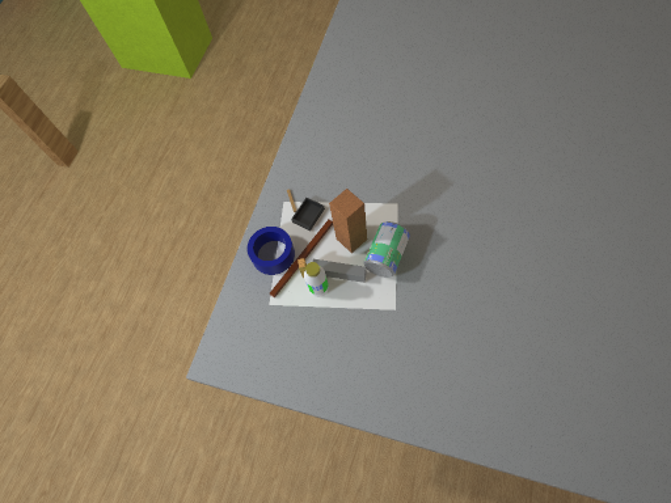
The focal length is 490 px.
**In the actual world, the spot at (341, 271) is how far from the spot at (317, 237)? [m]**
0.119 m

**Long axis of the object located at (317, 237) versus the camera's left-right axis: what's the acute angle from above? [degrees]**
54 deg

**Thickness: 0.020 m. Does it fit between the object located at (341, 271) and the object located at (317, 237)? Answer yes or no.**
yes

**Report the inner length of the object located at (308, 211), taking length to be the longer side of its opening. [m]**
0.064 m

